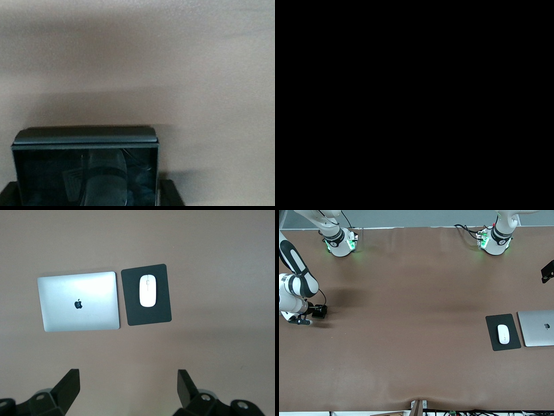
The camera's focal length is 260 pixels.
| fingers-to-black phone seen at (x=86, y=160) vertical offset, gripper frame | Up 0.030 meters. |
